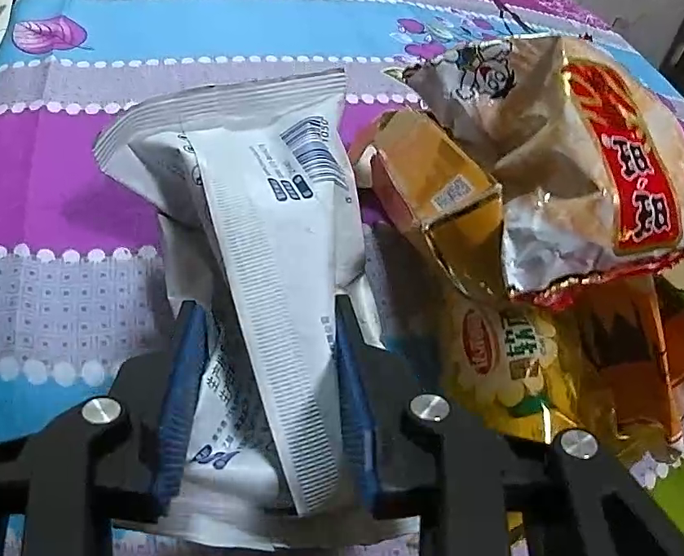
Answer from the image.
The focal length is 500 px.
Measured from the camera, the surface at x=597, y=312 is 14.6 centimeters away.
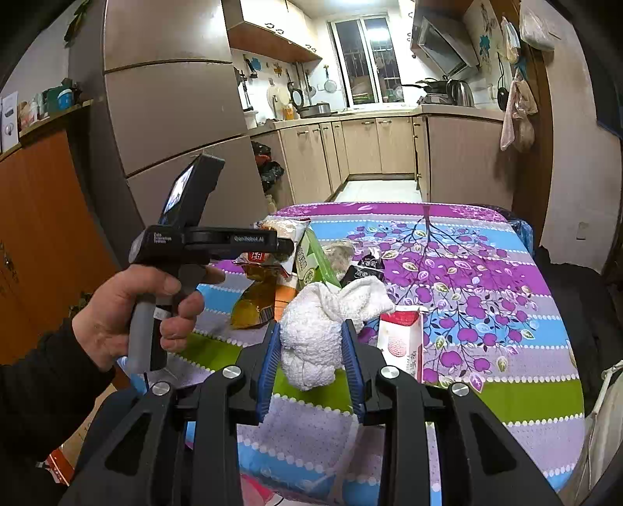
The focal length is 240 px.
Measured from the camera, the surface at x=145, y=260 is 16.8 centimeters away.
